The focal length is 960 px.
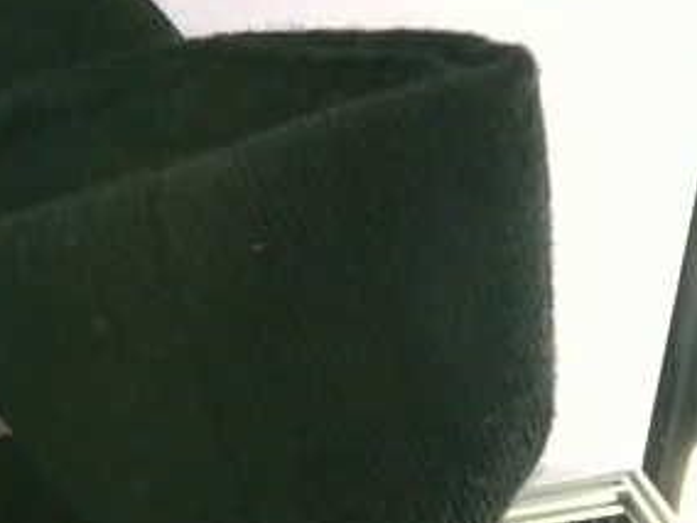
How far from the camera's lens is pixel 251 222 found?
75 mm

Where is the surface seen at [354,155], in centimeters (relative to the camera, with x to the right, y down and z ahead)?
(0.1, -0.8, 7.5)

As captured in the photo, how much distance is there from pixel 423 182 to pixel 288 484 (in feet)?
0.086

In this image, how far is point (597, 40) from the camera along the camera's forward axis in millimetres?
796

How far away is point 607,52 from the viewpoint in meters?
0.802

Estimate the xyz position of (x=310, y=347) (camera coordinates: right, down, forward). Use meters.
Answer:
(-0.003, 0.007, 0.075)

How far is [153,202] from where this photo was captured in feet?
0.251

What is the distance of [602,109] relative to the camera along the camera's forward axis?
0.824 m

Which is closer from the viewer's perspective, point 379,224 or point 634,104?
point 379,224

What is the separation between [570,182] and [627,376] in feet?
0.788

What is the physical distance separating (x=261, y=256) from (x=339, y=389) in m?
0.012

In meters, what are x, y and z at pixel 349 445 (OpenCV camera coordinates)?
(0.000, 0.015, 0.075)

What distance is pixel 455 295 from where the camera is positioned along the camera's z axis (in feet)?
0.251

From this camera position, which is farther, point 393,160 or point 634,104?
point 634,104

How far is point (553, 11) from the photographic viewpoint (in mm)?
775

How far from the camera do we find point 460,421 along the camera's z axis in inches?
3.02

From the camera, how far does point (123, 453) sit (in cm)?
8.0
